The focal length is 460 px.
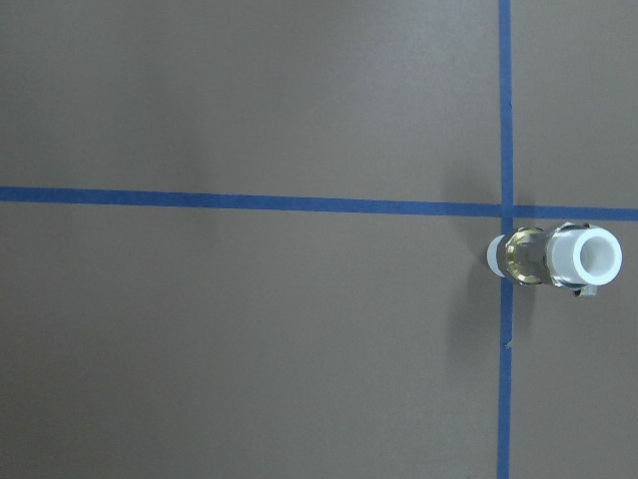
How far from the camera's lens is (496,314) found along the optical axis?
359 mm

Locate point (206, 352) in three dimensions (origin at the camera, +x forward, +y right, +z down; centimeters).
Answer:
(32.9, -7.9, 8.0)

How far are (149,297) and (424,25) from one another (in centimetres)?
28.6

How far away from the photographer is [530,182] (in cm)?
36.5

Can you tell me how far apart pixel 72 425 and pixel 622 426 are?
1.367 feet

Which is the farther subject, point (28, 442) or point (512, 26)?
point (512, 26)

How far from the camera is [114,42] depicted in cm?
32.3

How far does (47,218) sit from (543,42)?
1.289ft

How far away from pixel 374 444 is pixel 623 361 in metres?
0.214

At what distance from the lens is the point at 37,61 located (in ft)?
1.037

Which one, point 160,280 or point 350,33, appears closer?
point 160,280

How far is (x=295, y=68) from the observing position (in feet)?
1.118

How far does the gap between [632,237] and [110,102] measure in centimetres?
41.3

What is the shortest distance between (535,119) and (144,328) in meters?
0.333

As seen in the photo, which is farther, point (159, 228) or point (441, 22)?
point (441, 22)

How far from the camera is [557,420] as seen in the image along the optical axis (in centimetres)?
36.4

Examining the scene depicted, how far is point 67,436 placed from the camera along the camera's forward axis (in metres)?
0.315

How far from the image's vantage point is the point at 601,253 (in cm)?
27.9

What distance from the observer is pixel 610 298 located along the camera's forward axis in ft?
1.220

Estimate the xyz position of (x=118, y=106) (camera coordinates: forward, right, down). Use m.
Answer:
(0.323, -0.139, -0.092)

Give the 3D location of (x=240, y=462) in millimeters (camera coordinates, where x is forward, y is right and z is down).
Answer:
(331, -56, 159)
